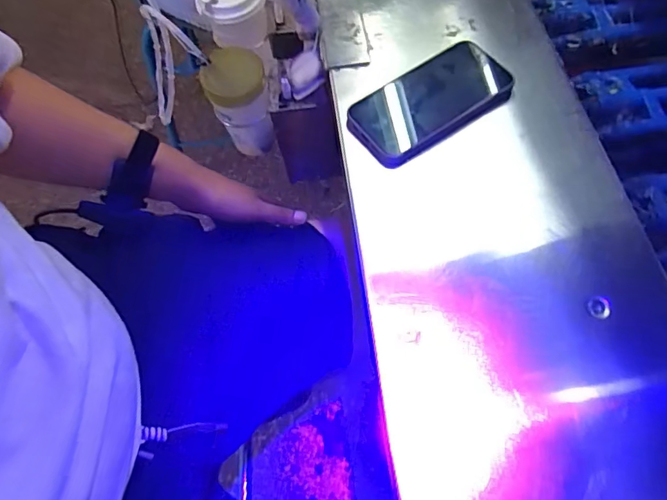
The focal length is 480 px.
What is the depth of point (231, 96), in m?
0.576
